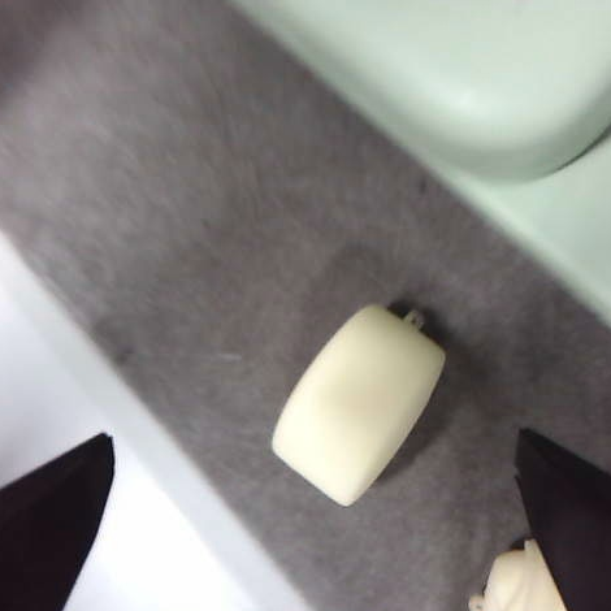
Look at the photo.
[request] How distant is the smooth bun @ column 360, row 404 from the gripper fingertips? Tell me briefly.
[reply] About 5.4 centimetres from the smooth bun @ column 360, row 404.
